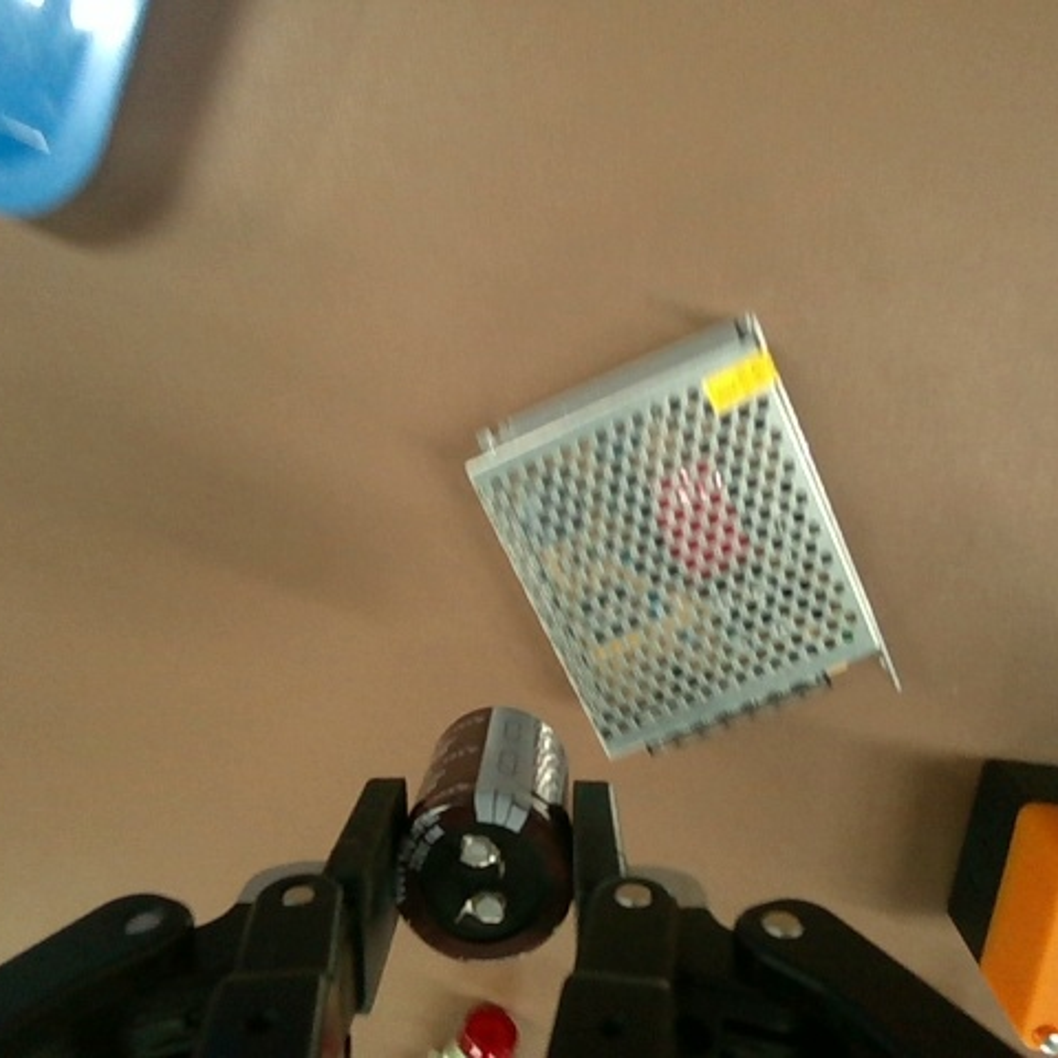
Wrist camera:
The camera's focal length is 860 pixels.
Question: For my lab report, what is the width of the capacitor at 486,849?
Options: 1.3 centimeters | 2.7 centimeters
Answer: 2.7 centimeters

